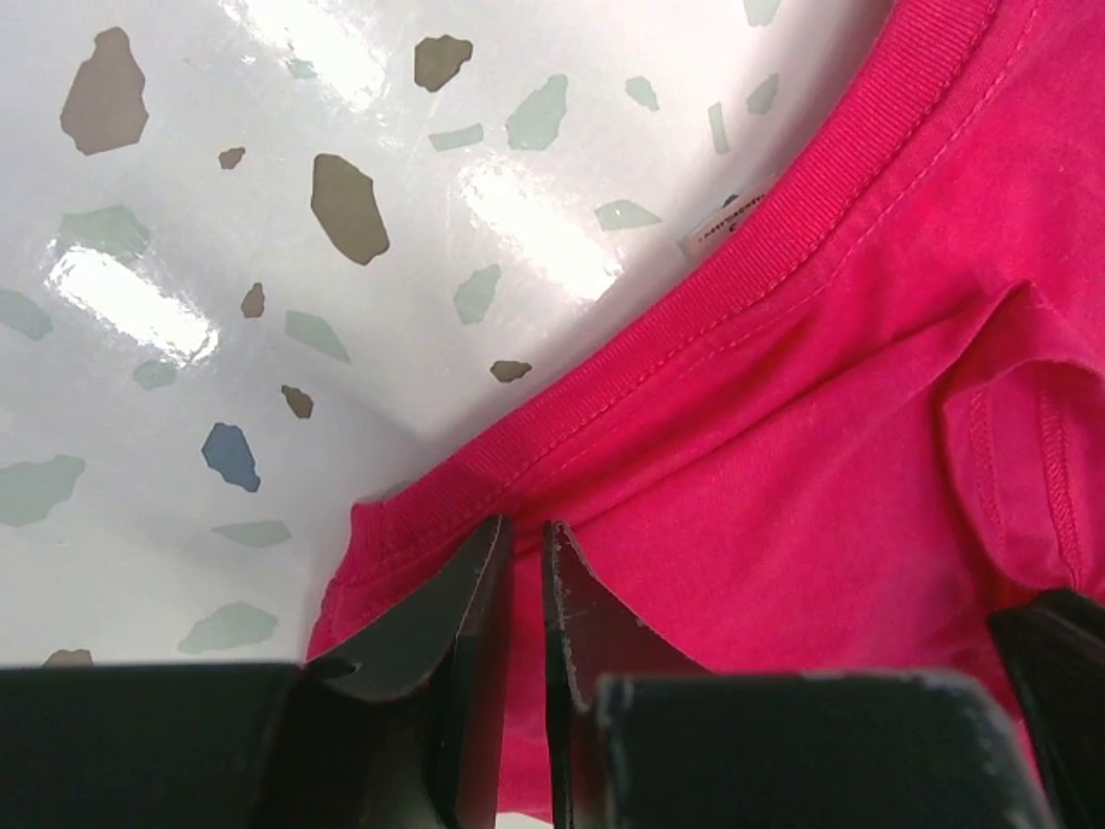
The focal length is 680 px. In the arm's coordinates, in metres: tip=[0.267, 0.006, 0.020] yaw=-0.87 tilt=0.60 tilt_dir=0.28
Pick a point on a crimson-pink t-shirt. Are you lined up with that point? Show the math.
Crimson-pink t-shirt: at (834, 456)
Going straight down, the gripper lands at: (526, 531)
Offset right in the picture ≈ 0.079 m
Offset up in the picture ≈ 0.010 m
Picture right, in the arm's axes = (cos(yaw), sin(yaw)) = (cos(-0.87), sin(-0.87)) = (0.645, -0.764)
Picture up, in the arm's axes = (-sin(yaw), cos(yaw)) = (0.764, 0.645)
Move = offset right · picture right + offset up · picture up = 0.079 · (0.645, -0.764) + 0.010 · (0.764, 0.645) = (0.059, -0.054) m
New position = tip + move = (0.267, 0.006) + (0.059, -0.054) = (0.326, -0.048) m
Distance to move = √(0.059² + (-0.054)²) = 0.080 m
Lined up (within 0.02 m)? 0.080 ≥ 0.02, so no
